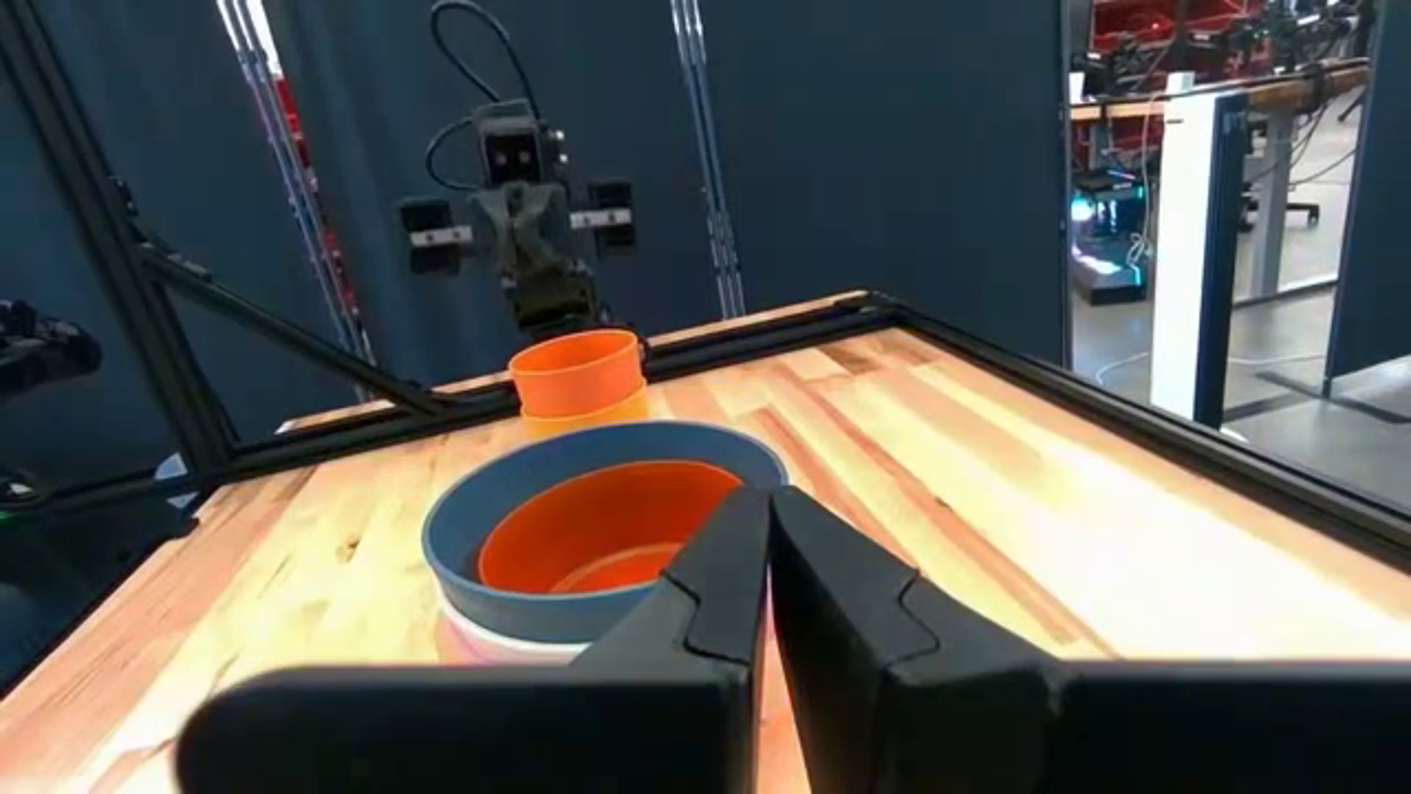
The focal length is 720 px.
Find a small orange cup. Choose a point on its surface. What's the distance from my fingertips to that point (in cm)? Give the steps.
Where the fingertips would meet: pixel (772, 522), depth: about 10.9 cm
Small orange cup: pixel (576, 373), depth: about 40.3 cm
Ahead = object depth - fingertip depth = 40.3 - 10.9 = 29.4 cm
Right of the fingertips: about -8.2 cm
Down from the fingertips: about -3.3 cm
Straight-line distance = sqrt(ahead^2 + right^2 + down^2) = sqrt(29.4^2 + (-8.2)^2 + (-3.3)^2) = 30.7 cm
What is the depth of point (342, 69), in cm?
125.9
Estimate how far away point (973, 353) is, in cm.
65.2
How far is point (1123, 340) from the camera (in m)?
2.79
